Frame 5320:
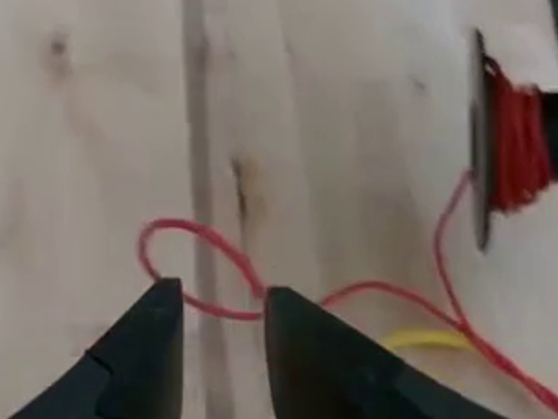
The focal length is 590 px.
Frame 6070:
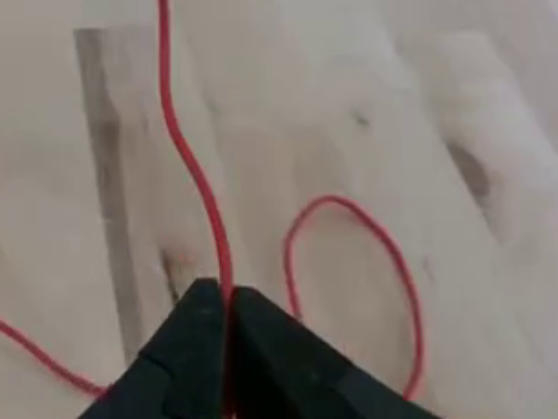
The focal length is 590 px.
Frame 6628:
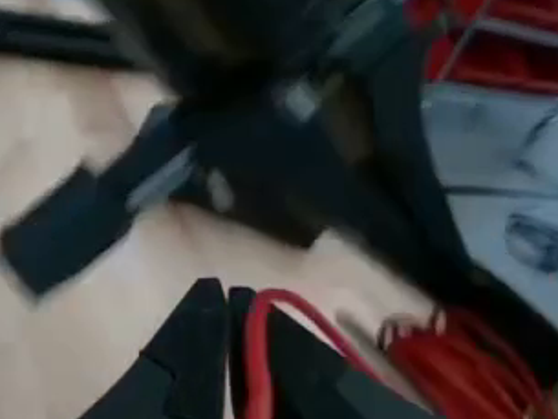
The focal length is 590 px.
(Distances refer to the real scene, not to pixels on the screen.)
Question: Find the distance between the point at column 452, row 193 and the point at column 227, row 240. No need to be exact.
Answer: About 2.37m

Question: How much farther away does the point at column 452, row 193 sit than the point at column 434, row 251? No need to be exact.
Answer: About 2.51m

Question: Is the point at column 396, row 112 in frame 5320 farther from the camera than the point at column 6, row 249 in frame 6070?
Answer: Yes

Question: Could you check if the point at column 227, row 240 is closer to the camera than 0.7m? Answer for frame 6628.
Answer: Yes

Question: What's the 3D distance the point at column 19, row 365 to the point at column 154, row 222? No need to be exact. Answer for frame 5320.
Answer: About 0.06m

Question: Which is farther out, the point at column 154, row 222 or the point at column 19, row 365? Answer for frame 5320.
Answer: The point at column 154, row 222

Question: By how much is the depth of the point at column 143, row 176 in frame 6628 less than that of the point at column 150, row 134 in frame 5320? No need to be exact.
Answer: 0.05m

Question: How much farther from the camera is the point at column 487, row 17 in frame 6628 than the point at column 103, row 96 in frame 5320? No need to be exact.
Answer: 2.67m

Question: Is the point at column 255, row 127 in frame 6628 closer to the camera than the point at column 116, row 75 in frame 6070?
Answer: Yes

